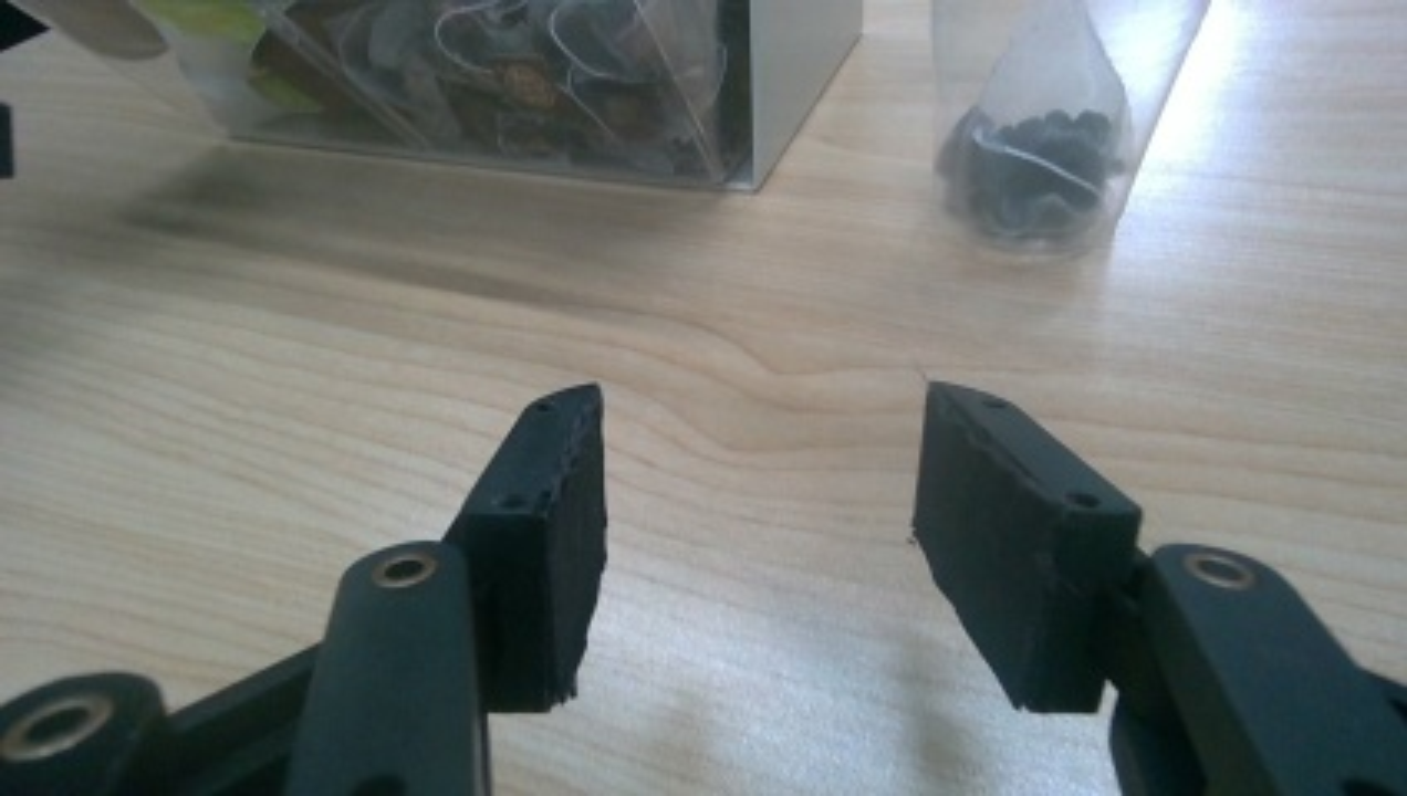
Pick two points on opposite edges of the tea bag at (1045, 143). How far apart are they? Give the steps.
True size ~ 5.0 cm
Edge pixels: (989, 234), (1105, 47)
Apparent size = sqrt((1105 - 989)**2 + (234 - 47)**2) = 220 px
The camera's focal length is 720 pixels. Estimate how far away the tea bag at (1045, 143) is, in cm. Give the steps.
Distance from the camera = focal length * true size / apparent size = 720 * 5.0 / 220 = 16.4 cm
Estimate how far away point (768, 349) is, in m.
0.181
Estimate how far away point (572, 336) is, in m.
0.196
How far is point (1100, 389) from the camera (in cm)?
15.7
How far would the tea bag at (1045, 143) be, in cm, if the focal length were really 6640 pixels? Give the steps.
Distance from the camera = focal length * true size / apparent size = 6640 * 5.0 / 220 = 150.9 cm
